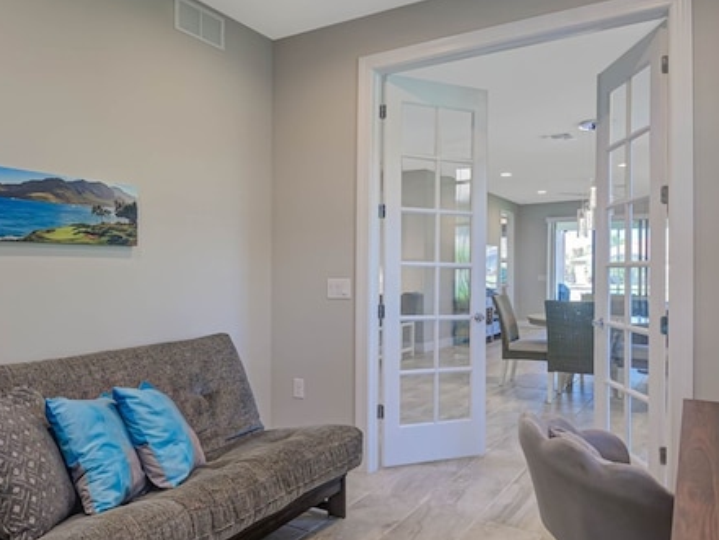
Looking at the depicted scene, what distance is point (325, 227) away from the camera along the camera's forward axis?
3505 millimetres

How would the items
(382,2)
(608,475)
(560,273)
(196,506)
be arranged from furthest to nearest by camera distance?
(560,273) > (382,2) > (196,506) > (608,475)

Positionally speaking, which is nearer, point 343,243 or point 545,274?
point 343,243

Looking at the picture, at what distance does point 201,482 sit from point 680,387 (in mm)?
2015

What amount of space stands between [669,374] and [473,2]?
80.4 inches

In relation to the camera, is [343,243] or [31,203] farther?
[343,243]

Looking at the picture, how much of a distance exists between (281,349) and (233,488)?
164 centimetres

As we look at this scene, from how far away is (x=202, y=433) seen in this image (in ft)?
8.67

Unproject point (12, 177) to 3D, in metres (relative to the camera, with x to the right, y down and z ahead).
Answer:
(-1.37, -0.37, 2.20)

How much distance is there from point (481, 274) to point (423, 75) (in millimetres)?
1424

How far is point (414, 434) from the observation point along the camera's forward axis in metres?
3.58

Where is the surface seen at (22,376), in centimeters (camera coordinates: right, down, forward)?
(-125, 39, 209)

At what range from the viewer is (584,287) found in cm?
1157

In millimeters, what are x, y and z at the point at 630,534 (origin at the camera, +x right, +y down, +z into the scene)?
(654, 641, 1495)

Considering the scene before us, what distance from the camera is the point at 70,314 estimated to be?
247 centimetres

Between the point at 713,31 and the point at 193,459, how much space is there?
2.76 m

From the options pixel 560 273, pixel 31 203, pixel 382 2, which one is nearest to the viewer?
pixel 31 203

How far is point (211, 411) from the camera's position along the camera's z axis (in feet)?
8.99

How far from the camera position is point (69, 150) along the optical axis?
2.45 m

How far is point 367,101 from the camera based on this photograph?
3367 millimetres

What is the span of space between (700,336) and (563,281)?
962 centimetres

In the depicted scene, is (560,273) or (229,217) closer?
(229,217)

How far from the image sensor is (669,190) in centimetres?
263
